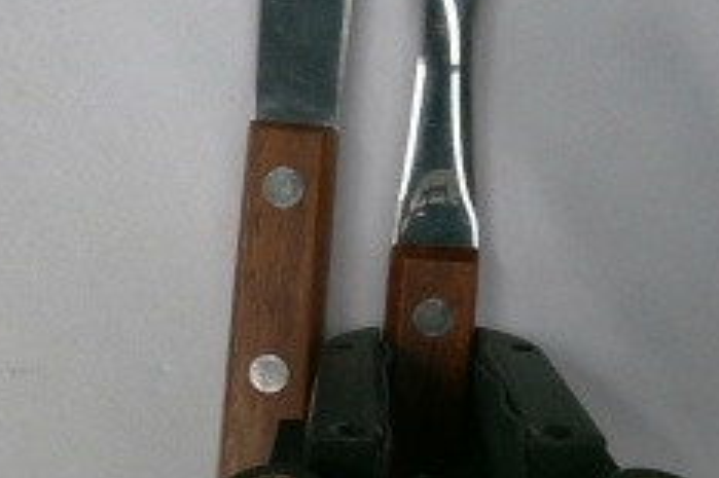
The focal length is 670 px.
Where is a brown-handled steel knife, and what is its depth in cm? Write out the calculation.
Position in the image: (279, 309)
Edges: (243, 218), (329, 225)
Size in the image = sqrt((329 - 243)**2 + (225 - 218)**2) = 86 px
True size ~ 1.2 cm
Distance from the camera = focal length * true size / size in the image = 670 * 1.2 / 86 = 9.3 cm
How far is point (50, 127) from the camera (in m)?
0.11
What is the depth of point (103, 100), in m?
0.10
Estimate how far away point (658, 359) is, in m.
0.10
